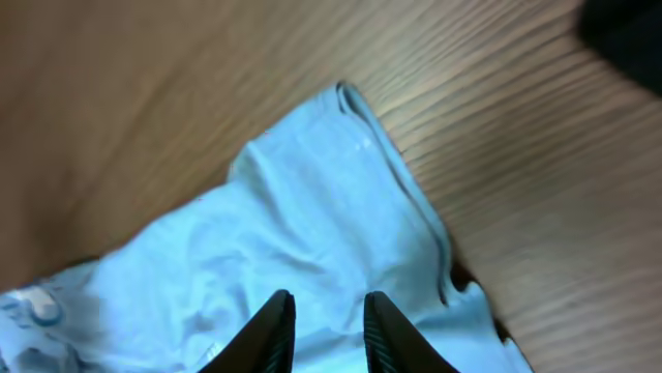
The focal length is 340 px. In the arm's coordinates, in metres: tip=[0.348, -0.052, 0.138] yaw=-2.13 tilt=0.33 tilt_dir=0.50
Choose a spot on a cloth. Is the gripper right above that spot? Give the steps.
Cloth: pixel (318, 226)
Going straight down, the gripper lands at: (390, 182)
Error right in the image ≈ -0.052 m
Error up in the image ≈ -0.039 m
Image right, in the arm's axes = (cos(yaw), sin(yaw)) = (cos(-2.13), sin(-2.13)) = (-0.531, -0.848)
Image up, in the arm's axes = (-sin(yaw), cos(yaw)) = (0.848, -0.531)
Move = error right × image right + error up × image up = -0.052 × (-0.531, -0.848) + (-0.039) × (0.848, -0.531) = (-0.005, 0.065) m
New position = tip + move = (0.348, -0.052) + (-0.005, 0.065) = (0.343, 0.013) m
Length of the move = √((-0.005)² + 0.065²) = 0.065 m
Lined up (within 0.02 m)? 0.065 ≥ 0.02, so no
